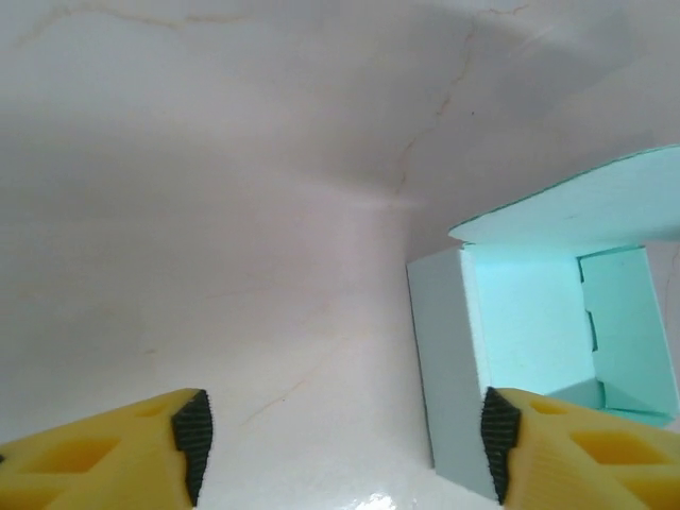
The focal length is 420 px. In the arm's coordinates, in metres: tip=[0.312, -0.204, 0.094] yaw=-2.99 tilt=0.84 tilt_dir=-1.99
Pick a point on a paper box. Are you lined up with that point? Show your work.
Paper box: at (544, 307)
Spot straight below the gripper: (240, 387)
Gap right in the image ~ 0.189 m
Gap up in the image ~ 0.038 m
Image right, in the arm's axes = (cos(yaw), sin(yaw)) = (cos(-2.99), sin(-2.99)) = (-0.989, -0.151)
Image up, in the arm's axes = (-sin(yaw), cos(yaw)) = (0.151, -0.989)
Move = gap right * image right + gap up * image up = 0.189 * (-0.989, -0.151) + 0.038 * (0.151, -0.989) = (-0.181, -0.066) m
Goal = tip + move = (0.312, -0.204) + (-0.181, -0.066) = (0.131, -0.270) m
Length of the move = sqrt((-0.181)**2 + (-0.066)**2) = 0.193 m
Lined up (within 0.02 m)? 0.193 >= 0.02, so no
